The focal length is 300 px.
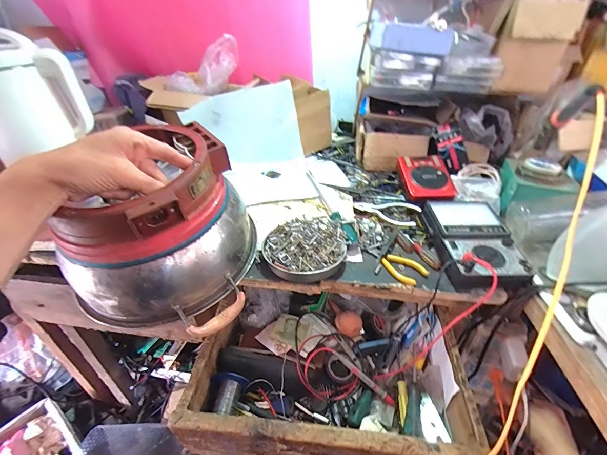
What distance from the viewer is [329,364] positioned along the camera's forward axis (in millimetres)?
521

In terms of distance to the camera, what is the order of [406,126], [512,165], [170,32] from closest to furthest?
[512,165] → [406,126] → [170,32]

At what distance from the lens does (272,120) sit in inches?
25.97

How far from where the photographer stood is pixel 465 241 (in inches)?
18.35

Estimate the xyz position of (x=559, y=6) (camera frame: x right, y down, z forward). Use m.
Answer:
(0.451, -0.391, 0.527)

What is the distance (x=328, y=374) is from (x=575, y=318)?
1.175 feet

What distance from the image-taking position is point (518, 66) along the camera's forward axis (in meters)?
0.599

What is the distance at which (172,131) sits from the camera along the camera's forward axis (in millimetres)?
443

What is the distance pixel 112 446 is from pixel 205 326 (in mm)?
761

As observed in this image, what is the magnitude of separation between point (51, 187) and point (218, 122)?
448 millimetres

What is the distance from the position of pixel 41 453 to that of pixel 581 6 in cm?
157.5

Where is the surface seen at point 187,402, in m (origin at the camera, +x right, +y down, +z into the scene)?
(-0.157, 0.238, 0.404)

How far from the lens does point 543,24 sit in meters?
0.547

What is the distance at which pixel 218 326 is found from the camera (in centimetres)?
42.3

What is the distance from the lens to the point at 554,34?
55.4 centimetres

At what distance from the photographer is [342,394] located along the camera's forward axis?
0.494 metres

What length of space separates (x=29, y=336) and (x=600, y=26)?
1711 mm

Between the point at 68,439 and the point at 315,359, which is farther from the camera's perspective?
the point at 68,439

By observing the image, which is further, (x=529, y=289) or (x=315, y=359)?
(x=315, y=359)

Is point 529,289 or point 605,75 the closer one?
point 529,289

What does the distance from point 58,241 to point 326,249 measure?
34.7 centimetres

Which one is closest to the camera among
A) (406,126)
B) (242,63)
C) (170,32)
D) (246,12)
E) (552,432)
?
(552,432)

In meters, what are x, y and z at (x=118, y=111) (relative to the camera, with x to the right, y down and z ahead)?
(-0.508, -0.318, 0.820)
